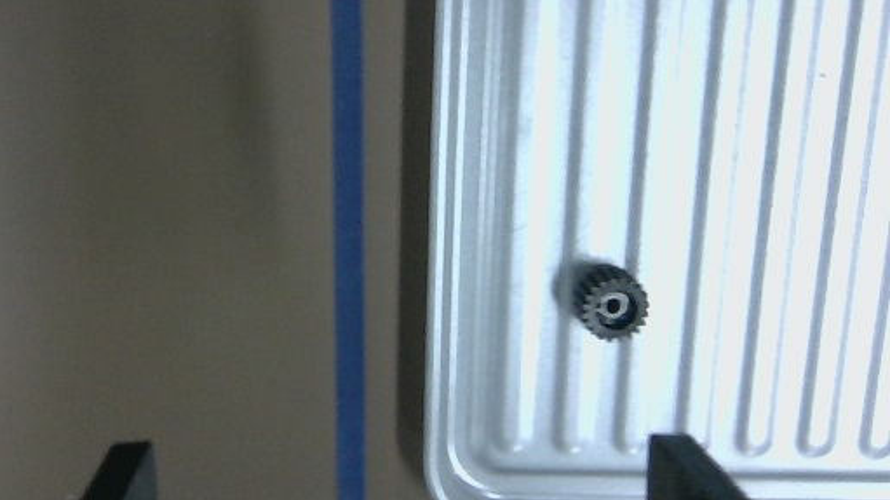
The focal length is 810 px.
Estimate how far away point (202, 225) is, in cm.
26.4
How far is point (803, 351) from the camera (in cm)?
25.9
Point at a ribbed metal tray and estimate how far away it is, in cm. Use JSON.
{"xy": [664, 103], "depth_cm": 24.7}
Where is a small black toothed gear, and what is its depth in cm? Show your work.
Position in the image: (613, 304)
Edges: (611, 265), (611, 338)
Span in the image = 338 − 265 = 73 px
Actual span ≈ 2.2 cm
Depth = focal length × actual span / span in the image = 810 × 2.2 / 73 = 24.4 cm
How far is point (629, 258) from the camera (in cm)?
25.7
